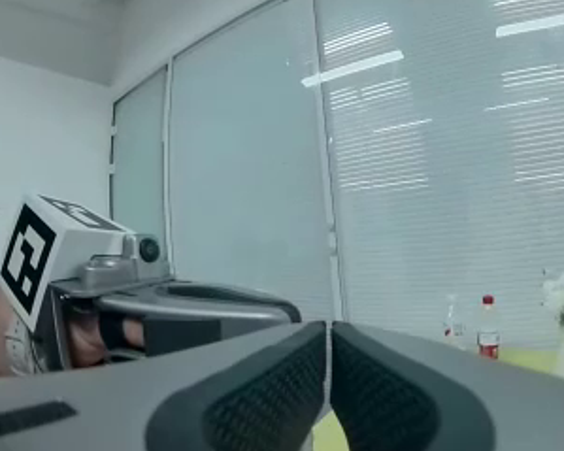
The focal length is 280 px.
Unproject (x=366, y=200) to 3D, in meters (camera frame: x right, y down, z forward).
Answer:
(0.325, -0.091, 1.053)

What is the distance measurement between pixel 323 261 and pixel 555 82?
1102 millimetres

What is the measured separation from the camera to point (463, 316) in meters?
0.748

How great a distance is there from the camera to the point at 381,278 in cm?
104.4

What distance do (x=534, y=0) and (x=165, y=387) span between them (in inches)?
53.13

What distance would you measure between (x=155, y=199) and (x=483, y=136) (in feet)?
6.133

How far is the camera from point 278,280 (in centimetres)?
130.0

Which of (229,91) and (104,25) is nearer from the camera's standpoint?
(229,91)

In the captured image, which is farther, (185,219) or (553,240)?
(185,219)

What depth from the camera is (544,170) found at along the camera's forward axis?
2.210 ft

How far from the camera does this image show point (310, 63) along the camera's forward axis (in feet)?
3.736

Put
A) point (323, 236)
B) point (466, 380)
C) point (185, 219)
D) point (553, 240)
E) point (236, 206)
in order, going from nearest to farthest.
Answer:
point (466, 380) → point (553, 240) → point (323, 236) → point (236, 206) → point (185, 219)

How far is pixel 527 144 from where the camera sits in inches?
27.44

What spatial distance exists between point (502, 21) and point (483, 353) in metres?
1.147

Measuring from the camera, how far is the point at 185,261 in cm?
168.5

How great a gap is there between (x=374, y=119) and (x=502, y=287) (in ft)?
2.548

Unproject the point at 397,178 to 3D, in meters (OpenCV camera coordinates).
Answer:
(0.423, -0.169, 0.976)

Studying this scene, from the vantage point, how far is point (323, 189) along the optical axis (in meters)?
1.137

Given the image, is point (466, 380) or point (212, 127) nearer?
point (466, 380)

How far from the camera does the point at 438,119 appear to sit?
86.5 centimetres

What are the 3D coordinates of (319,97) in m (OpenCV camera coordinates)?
(0.152, -0.545, 1.119)

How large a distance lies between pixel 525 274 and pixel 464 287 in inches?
8.35

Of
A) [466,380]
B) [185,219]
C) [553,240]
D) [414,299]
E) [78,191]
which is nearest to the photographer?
[466,380]
